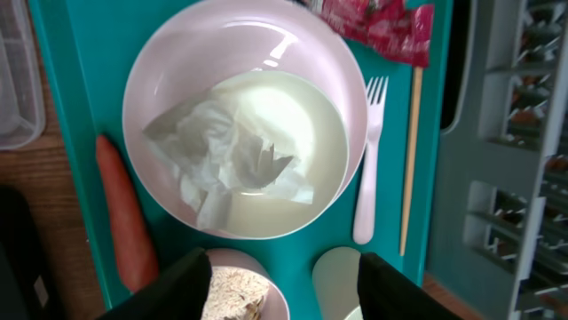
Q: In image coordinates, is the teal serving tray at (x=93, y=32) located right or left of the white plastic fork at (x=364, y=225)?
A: left
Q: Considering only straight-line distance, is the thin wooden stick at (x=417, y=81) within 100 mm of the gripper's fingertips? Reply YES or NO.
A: NO
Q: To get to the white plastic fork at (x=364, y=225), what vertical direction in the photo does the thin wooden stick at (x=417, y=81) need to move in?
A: down
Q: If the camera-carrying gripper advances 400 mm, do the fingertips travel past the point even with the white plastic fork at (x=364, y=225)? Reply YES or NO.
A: YES
